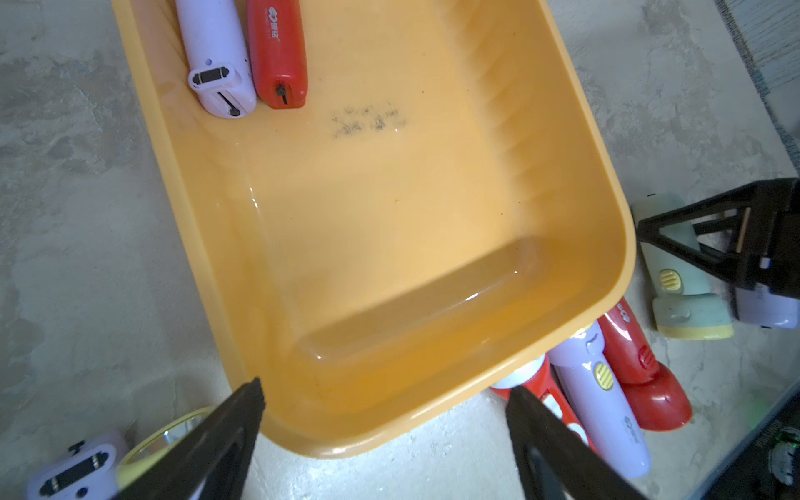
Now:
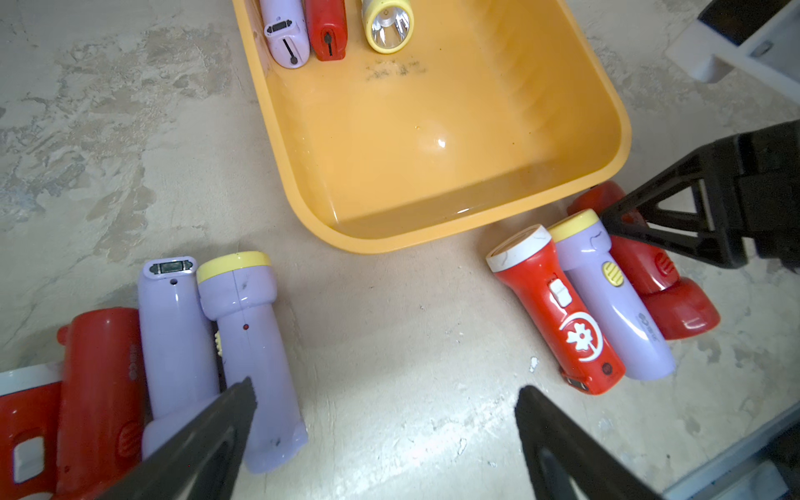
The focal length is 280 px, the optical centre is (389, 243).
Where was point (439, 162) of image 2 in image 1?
[424, 241]
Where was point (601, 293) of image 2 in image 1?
[592, 399]
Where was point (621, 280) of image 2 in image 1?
[611, 383]
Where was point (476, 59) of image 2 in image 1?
[461, 102]
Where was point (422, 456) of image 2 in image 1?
out of view
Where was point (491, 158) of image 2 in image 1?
[479, 232]
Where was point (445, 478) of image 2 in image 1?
out of view
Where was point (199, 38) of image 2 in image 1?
[82, 72]
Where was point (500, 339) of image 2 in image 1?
[489, 446]
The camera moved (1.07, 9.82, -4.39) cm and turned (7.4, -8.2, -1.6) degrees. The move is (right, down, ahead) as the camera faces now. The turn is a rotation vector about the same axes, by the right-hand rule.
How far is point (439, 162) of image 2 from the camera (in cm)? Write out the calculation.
Same point in image 1: (424, 241)
Lens distortion: small
With the camera's turn undone = (424, 241) rotated by (-7.4, 8.2, 1.6) degrees = (466, 279)
Parallax in y = 279 - 162 = 117 px
Pixels from centre = 279 - 243 = 36 px
Depth = (focal length * move down - pixels from centre * move ahead) / parallax = (280 * 9.82 - 36 * (-4.39)) / 117 = (2749.6 - (-158.04)) / 117 = 2907.64 / 117 = 24.9 cm
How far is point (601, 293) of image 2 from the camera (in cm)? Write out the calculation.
Same point in image 1: (592, 399)
Lens distortion: small, but non-square pixels can throw off triangulation
Estimated depth ~ 20.7 cm
